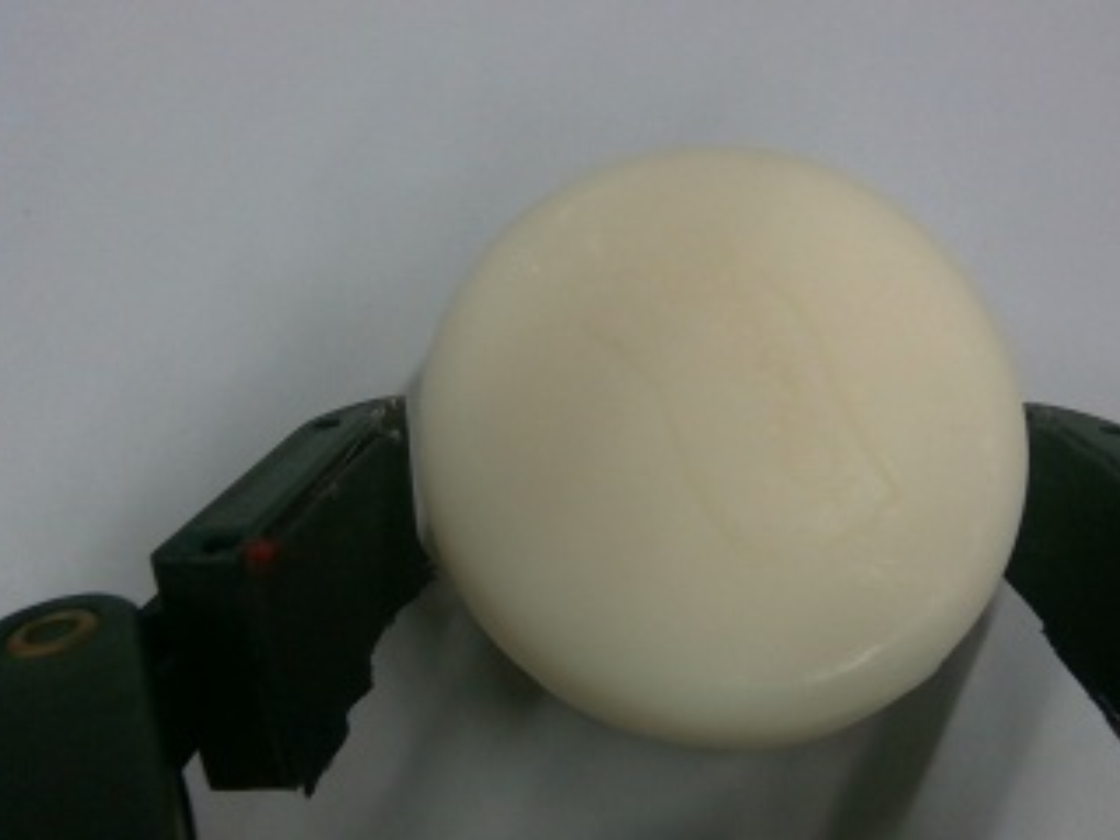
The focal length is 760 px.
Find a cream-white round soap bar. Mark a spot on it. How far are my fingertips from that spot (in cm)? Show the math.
Where the fingertips would meet: at (702, 470), depth ≈ 11.4 cm
Cream-white round soap bar: at (722, 411), depth ≈ 7.6 cm
Forward = object depth - fingertip depth = 7.6 - 11.4 = -3.8 cm
Right of the fingertips ≈ -0.1 cm
Down from the fingertips ≈ -0.8 cm
Distance = √(forward² + right² + down²) = √((-3.8)² + (-0.1)² + (-0.8)²) = 3.9 cm
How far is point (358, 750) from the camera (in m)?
0.10
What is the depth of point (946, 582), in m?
0.07
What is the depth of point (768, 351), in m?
0.08
